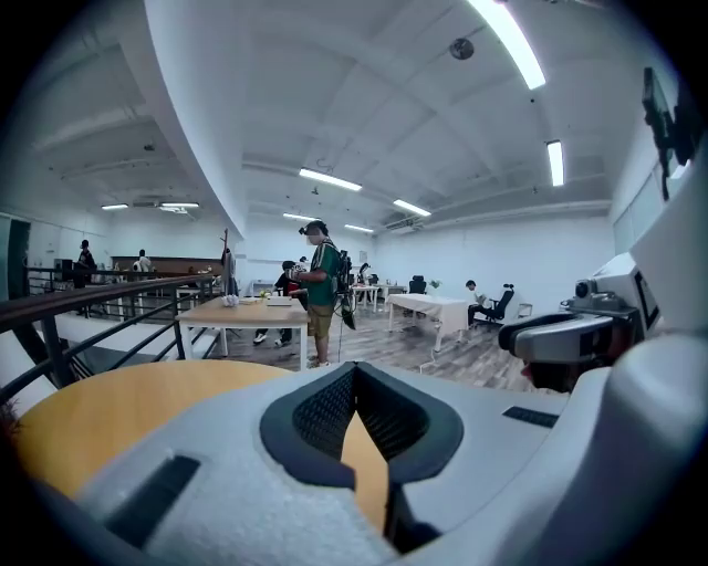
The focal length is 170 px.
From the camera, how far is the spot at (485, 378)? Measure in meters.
1.51 meters
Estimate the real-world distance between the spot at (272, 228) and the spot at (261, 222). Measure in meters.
0.46 meters
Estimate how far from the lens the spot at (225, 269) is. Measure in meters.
2.13 meters
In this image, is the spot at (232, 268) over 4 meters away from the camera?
No
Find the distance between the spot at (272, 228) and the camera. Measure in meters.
5.77 meters
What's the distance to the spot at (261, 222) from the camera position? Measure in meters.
5.56 meters
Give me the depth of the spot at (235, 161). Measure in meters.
2.36 meters
